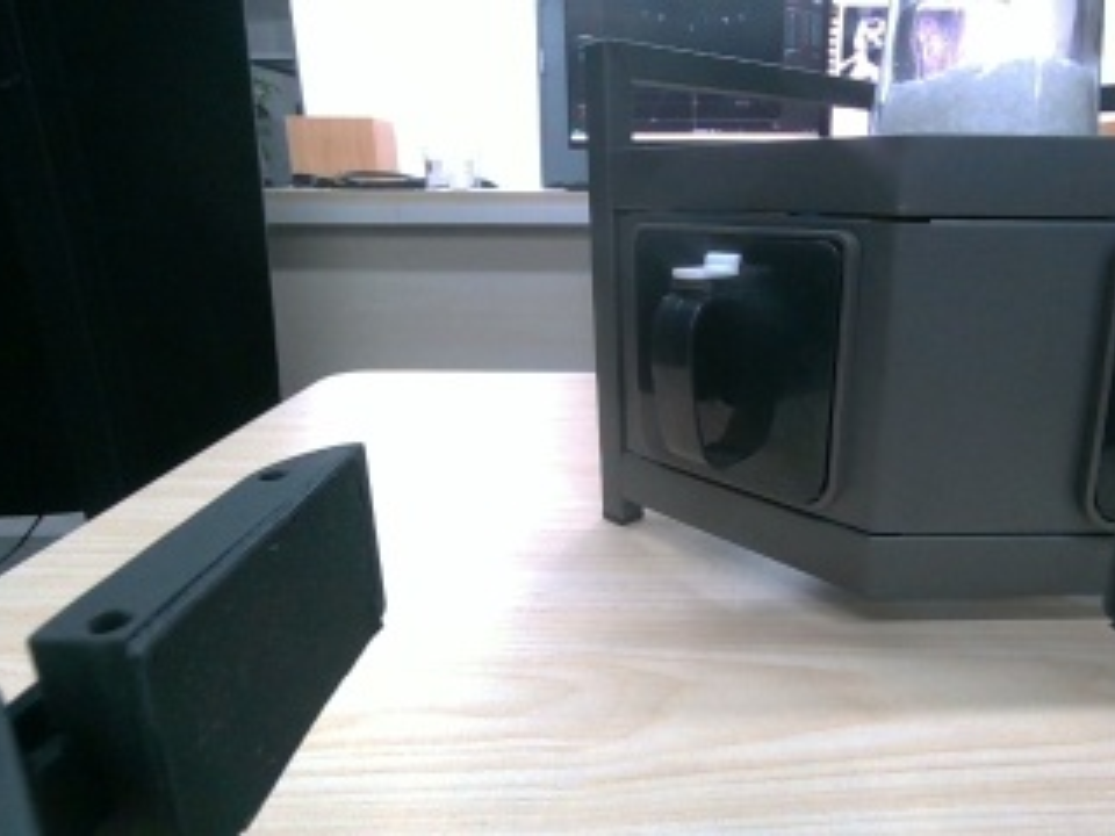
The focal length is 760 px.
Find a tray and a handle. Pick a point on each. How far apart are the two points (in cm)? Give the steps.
Tray: at (977, 388), depth ≈ 21.1 cm
Handle: at (719, 367), depth ≈ 23.1 cm
Offset across the image ≈ 7.1 cm
Depth offset = 23.1 - 21.1 = 2.0 cm
Total distance = √(offset across the image² + depth offset²) = √(7.1² + 2.0²) = 7.4 cm
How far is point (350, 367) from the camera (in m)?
1.659
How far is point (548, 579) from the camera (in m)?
0.275
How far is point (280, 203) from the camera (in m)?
1.526
